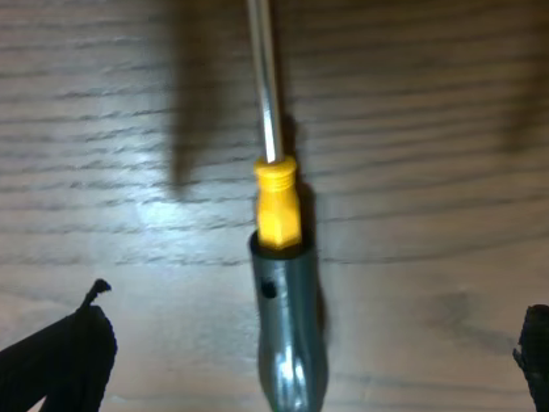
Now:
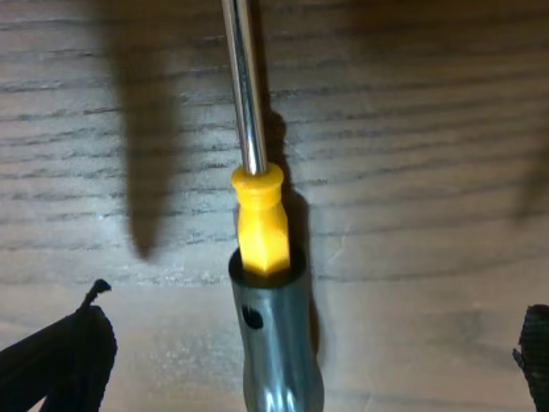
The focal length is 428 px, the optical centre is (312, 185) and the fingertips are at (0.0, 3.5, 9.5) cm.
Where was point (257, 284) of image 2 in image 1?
[273, 256]
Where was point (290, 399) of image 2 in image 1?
[300, 368]
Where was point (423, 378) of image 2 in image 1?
[418, 361]
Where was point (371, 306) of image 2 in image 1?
[370, 287]
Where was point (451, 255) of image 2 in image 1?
[437, 238]
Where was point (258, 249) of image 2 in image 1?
[274, 226]
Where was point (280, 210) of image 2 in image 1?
[293, 193]
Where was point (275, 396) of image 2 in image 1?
[286, 365]
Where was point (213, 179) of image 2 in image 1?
[237, 170]
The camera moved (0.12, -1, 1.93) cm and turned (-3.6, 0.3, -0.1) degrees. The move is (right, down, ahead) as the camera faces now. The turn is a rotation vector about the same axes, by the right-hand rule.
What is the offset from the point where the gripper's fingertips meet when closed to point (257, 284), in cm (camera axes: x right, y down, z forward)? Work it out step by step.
In image 1: (273, 256)
Lens distortion: small
Without the rotation = (273, 256) rotated by (3.6, -0.3, 0.1) degrees = (271, 229)
Parallax in y = 229 - 284 = -55 px
Pixels from centre = 229 - 185 = 44 px
Depth = (focal length · move down - pixels from centre · move ahead) / parallax = (428 · (-1) - 44 · 1.93) / (-55) = (-428 - 84.92) / (-55) = -512.92 / (-55) = 9.3 cm
Right of the camera = (x - centre x) · depth / focal length = (257 - 312) · 9.3 / 428 = -1.2 cm
Down from the camera = (y - centre y) · depth / focal length = (284 - 185) · 9.3 / 428 = 2.2 cm
From the fingertips = (right, down, depth) - fingertips = (-1.2, 2.2, 9.3) - (0.0, 3.5, 9.5) = (-1.2, -1.3, -0.2) cm
Between the fingers? maybe
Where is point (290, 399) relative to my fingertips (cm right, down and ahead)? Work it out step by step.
In image 1: (300, 368)
Lens distortion: small
Without the rotation = (300, 368) rotated by (3.6, -0.3, 0.1) degrees = (298, 337)
Parallax in y = 337 - 399 = -62 px
Pixels from centre = 337 - 185 = 152 px
Depth = (focal length · move down - pixels from centre · move ahead) / parallax = (428 · (-1) - 152 · 1.93) / (-62) = (-428 - 293.36) / (-62) = -721.36 / (-62) = 11.6 cm
Right of the camera = (x - centre x) · depth / focal length = (290 - 312) · 11.6 / 428 = -0.6 cm
Down from the camera = (y - centre y) · depth / focal length = (399 - 185) · 11.6 / 428 = 5.8 cm
From the fingertips = (right, down, depth) - fingertips = (-0.6, 5.8, 11.6) - (0.0, 3.5, 9.5) = (-0.6, 2.3, 2.1) cm
Between the fingers? no
